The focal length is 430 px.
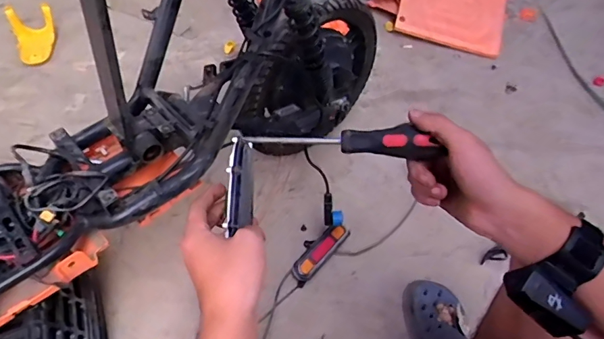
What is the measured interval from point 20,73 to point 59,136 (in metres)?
0.678

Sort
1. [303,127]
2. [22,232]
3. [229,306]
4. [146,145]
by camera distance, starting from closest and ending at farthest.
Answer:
[229,306] < [22,232] < [146,145] < [303,127]

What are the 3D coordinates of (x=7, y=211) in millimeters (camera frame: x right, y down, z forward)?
(-421, 59, 614)

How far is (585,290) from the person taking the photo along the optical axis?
380 millimetres

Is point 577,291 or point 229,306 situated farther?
point 577,291

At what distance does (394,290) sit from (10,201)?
714 mm

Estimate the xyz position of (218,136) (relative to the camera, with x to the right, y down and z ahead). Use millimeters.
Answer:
(-131, -52, 677)

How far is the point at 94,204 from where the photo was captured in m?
0.631

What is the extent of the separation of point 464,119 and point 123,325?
1077 mm

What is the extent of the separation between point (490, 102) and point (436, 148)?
3.458 ft

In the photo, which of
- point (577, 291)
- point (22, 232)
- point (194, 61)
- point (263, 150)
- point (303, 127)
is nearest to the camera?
point (577, 291)

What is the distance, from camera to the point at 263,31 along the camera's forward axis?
1.978ft

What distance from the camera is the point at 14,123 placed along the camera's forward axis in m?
1.097

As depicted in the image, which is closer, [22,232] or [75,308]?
[22,232]

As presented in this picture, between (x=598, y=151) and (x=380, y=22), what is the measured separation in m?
0.829

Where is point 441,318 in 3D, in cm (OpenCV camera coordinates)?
(26.3, 28.1, 81.2)

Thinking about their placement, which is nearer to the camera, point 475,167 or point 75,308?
point 475,167

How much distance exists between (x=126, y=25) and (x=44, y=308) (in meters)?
0.963

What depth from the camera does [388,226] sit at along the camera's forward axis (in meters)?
0.971

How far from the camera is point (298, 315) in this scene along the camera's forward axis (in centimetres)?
86.1

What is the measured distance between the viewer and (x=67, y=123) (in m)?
1.131

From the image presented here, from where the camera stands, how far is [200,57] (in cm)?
133.4

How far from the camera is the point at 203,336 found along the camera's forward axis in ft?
1.031
